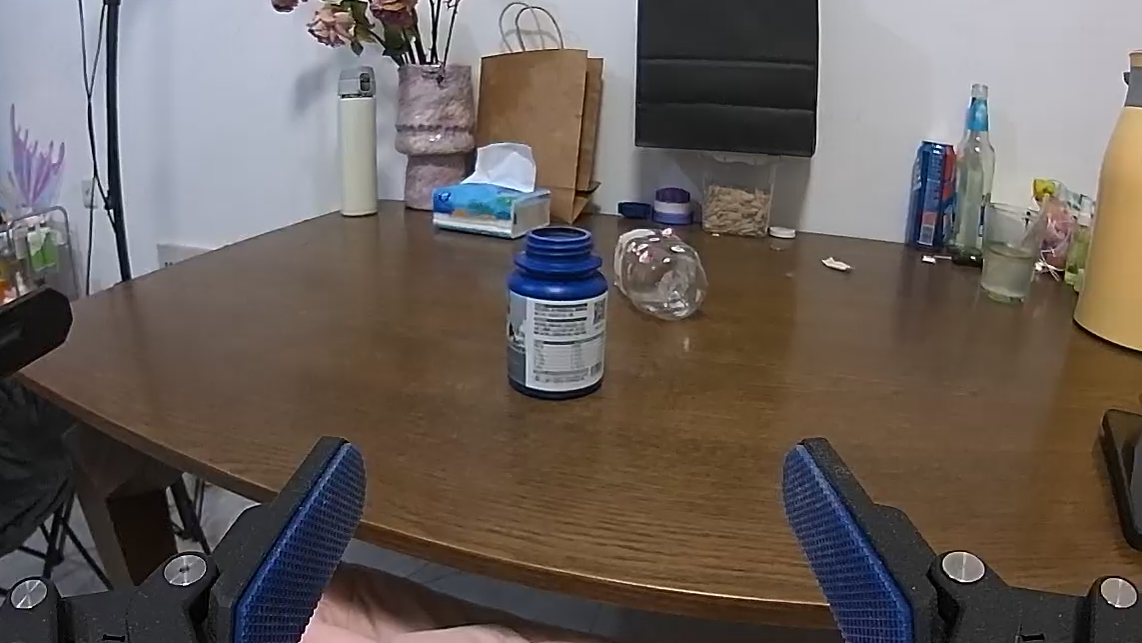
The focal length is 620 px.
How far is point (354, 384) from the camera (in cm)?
38.5
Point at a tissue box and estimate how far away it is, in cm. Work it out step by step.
Position in the image: (486, 210)
Opposite edges: (433, 205), (549, 215)
Size in the image = √((549 - 433)² + (215 - 205)²) = 116 px
Actual size ≈ 16.2 cm
Distance from the camera = focal length × actual size / size in the image = 620 × 16.2 / 116 = 86.6 cm
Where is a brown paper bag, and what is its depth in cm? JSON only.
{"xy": [536, 97], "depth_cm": 92.4}
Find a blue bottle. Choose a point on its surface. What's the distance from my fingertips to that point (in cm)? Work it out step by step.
Where the fingertips would meet: at (580, 441), depth ≈ 12.9 cm
Blue bottle: at (559, 286), depth ≈ 36.5 cm
Ahead = object depth - fingertip depth = 36.5 - 12.9 = 23.6 cm
Right of the fingertips ≈ -1.1 cm
Down from the fingertips ≈ -2.8 cm
Total distance = √(ahead² + right² + down²) = √(23.6² + (-1.1)² + (-2.8)²) = 23.8 cm
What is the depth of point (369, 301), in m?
0.547
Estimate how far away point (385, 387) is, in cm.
38.3
